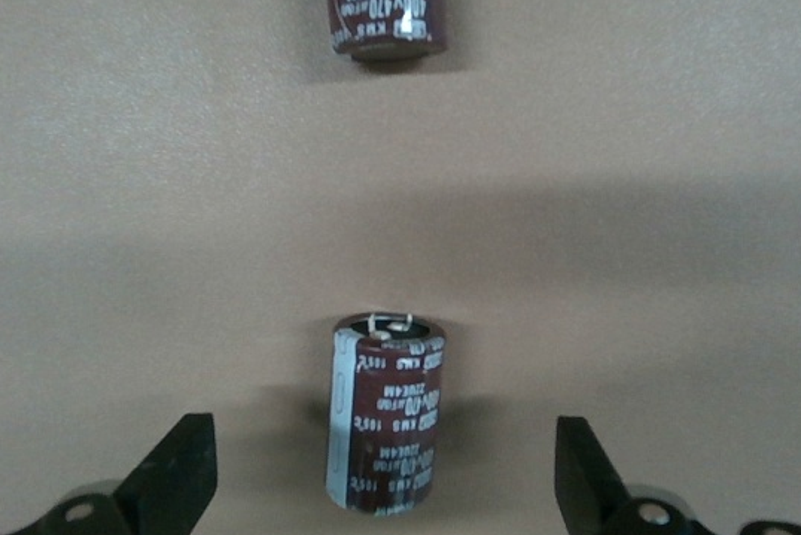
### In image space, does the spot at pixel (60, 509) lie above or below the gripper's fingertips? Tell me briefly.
The spot at pixel (60, 509) appears below the gripper's fingertips in the picture.

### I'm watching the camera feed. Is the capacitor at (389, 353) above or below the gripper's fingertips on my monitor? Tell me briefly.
In the photo, the capacitor at (389, 353) is above the gripper's fingertips.

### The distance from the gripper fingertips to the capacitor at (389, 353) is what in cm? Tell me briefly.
Distance from the fingertips to the capacitor at (389, 353): 3.8 centimetres.

